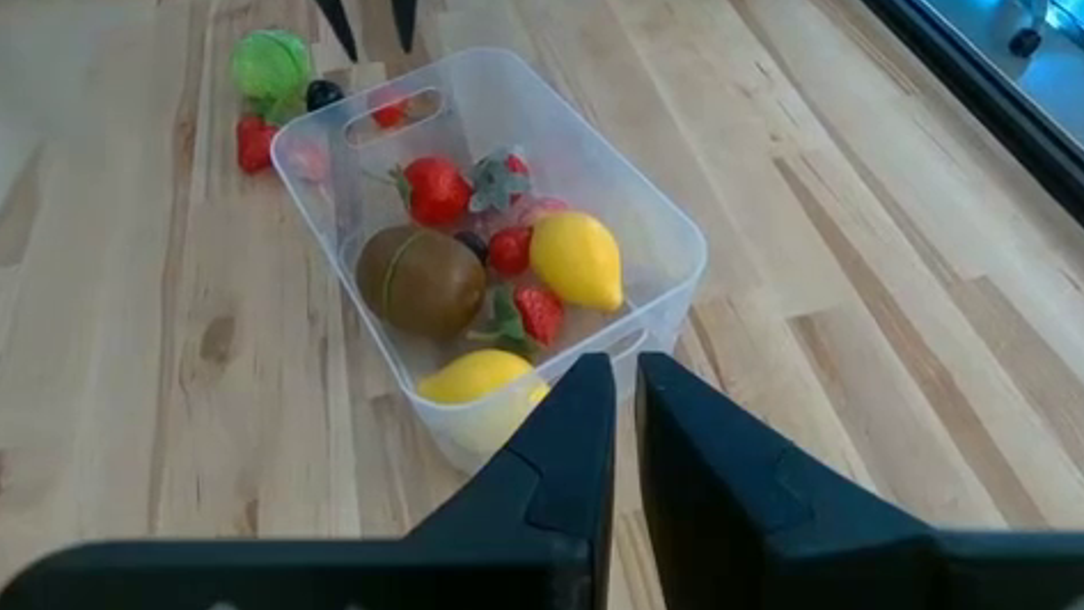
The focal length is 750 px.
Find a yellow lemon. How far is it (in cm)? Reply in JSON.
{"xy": [574, 244], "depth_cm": 33.1}
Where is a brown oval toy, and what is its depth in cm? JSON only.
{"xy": [420, 274], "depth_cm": 35.5}
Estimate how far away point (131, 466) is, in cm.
34.9
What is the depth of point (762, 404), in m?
0.36
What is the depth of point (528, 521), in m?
0.06
